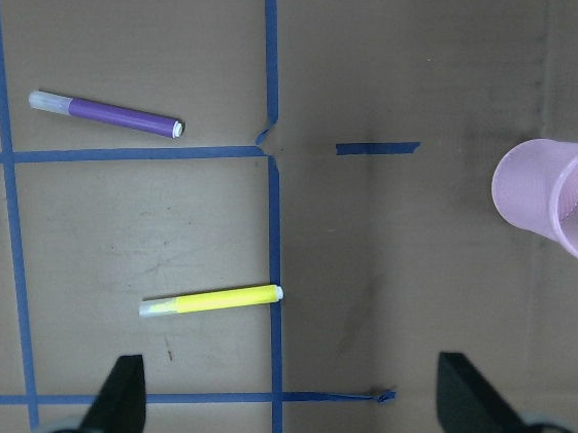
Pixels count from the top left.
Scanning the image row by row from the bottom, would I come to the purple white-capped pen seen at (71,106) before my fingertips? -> No.
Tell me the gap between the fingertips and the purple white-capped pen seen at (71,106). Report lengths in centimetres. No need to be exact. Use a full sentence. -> The gap between the jaw tips and the purple white-capped pen seen at (71,106) is about 33 centimetres.
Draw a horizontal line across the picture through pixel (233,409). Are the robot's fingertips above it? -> Yes.
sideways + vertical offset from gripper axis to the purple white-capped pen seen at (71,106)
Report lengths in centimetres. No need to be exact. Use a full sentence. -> The sideways and vertical offset from the gripper's axis to the purple white-capped pen seen at (71,106) is 17 centimetres to the left and 10 centimetres up.
